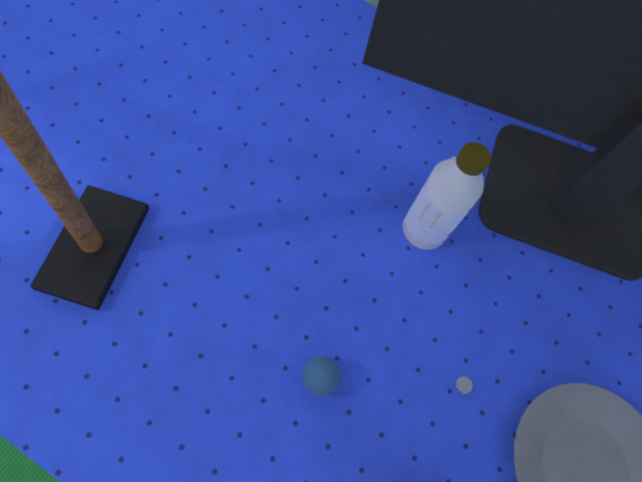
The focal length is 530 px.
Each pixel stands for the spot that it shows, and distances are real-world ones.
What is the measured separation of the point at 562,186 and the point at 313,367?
1.246ft

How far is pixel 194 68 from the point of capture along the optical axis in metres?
0.712

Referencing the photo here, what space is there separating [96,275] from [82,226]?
6.6cm

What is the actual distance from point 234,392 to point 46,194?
26.1cm

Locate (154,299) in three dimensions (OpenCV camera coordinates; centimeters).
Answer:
(-18.0, 6.4, 57.9)

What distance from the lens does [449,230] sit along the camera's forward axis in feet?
1.971

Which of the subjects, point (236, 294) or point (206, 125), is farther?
point (206, 125)

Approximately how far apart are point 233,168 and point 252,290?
0.160 meters

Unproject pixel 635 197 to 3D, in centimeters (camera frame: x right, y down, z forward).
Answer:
(41.3, -5.7, 70.2)

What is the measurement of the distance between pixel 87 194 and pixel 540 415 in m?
0.551

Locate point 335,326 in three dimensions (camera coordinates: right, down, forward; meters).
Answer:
(0.016, 0.095, 0.591)

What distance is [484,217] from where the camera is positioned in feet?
2.171

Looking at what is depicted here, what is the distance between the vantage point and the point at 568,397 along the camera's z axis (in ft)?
1.894

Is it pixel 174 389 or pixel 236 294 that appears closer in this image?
pixel 174 389

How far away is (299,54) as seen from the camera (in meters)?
0.744

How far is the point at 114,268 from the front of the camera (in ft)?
1.883

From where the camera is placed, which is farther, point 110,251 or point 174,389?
point 110,251

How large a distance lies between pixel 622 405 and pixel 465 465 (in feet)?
0.615

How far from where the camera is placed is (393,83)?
744 mm

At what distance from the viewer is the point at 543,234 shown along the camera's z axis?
66.1cm

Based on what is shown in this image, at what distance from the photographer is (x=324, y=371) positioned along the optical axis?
0.530 metres
